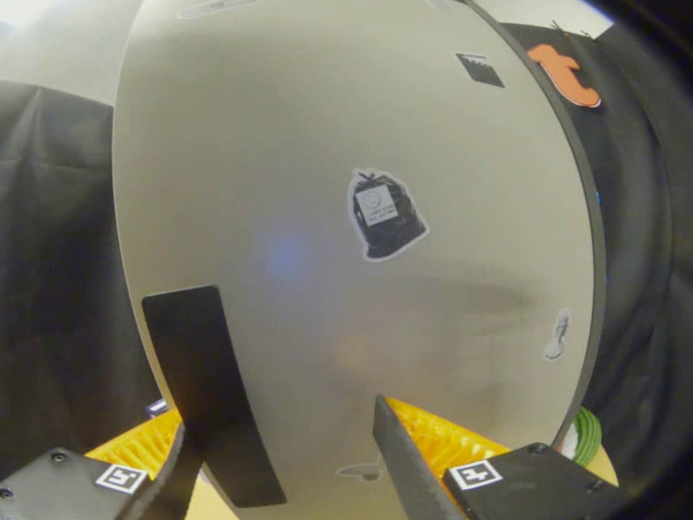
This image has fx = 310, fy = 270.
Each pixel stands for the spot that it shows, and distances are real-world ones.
**Question:** How much is the distance from pixel (356, 160) to pixel (67, 271)?
**Answer:** 72.1 cm

**Question:** I'm checking: pixel (55, 310) further than 22 cm from the camera? Write 1 for yes and 0 for no.
**Answer:** 1

**Question:** Along the viewing direction, how far away is pixel (109, 273)?
**Answer:** 58.7 cm

**Question:** Looking at this photo, what's the depth of pixel (84, 303)?
**Answer:** 51.1 cm

**Question:** camera to pixel (356, 160) distance pls
**Answer:** 15.0 cm

**Question:** What's the camera's distance to pixel (77, 209)?
**Answer:** 52.6 cm

**Question:** Tell me the distance from the camera to pixel (47, 315).
**Answer:** 41.4 cm

**Question:** I'd like to know the distance between pixel (47, 315) and pixel (77, 209).
**Answer:** 30.7 cm

